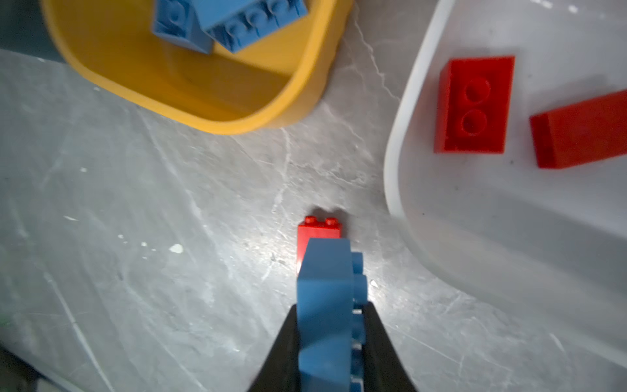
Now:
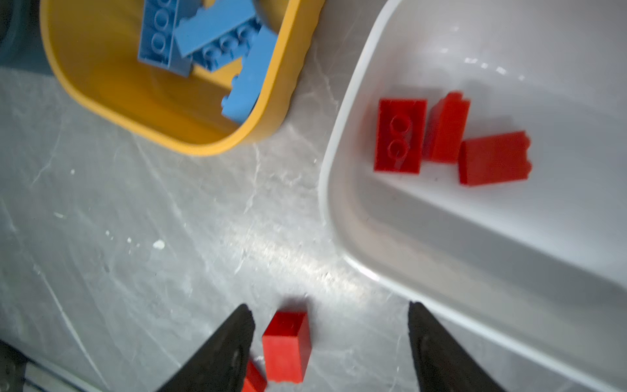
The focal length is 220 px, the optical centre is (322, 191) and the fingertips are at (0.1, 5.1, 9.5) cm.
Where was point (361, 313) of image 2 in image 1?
[414, 327]
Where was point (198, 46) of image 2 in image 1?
[221, 18]
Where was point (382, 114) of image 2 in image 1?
[453, 79]
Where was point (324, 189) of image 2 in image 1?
[394, 177]
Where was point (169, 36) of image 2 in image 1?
[187, 5]
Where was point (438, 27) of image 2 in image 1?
out of view
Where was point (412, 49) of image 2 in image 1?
out of view
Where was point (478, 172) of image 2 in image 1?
[567, 149]
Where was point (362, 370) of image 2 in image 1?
out of view
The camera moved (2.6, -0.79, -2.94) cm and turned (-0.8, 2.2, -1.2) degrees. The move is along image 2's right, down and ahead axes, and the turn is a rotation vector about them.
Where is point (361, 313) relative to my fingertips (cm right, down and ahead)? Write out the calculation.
Match in image 1: (414, 327)
Lens distortion: small
With the camera's turn undone = (414, 327) rotated by (0.8, -2.2, 1.2) degrees = (401, 323)
Shift in x = 401 − 361 = 40 px
Pixels from centre = 401 − 322 = 79 px
Depth = (focal length × move right − pixels from centre × move ahead) / shift = (220 × 2.6 − 79 × (-2.94)) / 40 = (572 − (-232.26)) / 40 = 804.26 / 40 = 20.1 cm
Right of the camera ≈ 3.5 cm
Down from the camera ≈ 10.4 cm
Offset = (right, down, depth) − fingertips = (3.5, 10.4, 20.1) − (0.1, 5.1, 9.5) = (3.4, 5.3, 10.6) cm
If I closed now, would that point be between the fingertips? no
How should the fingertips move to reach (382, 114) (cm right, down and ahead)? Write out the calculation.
Match in image 1: (453, 79)
Lens distortion: small
With the camera's turn undone = (453, 79) rotated by (0.8, -2.2, 1.2) degrees = (445, 80)
Shift in x = 445 − 382 = 63 px
Pixels from centre = 445 − 322 = 123 px
Depth = (focal length × move right − pixels from centre × move ahead) / shift = (220 × 2.6 − 123 × (-2.94)) / 63 = (572 − (-361.62)) / 63 = 933.62 / 63 = 14.8 cm
Right of the camera ≈ 4.0 cm
Down from the camera ≈ -4.8 cm
Offset = (right, down, depth) − fingertips = (4.0, -4.8, 14.8) − (0.1, 5.1, 9.5) = (3.9, -9.9, 5.3) cm
If I closed now, would that point be between the fingertips? no
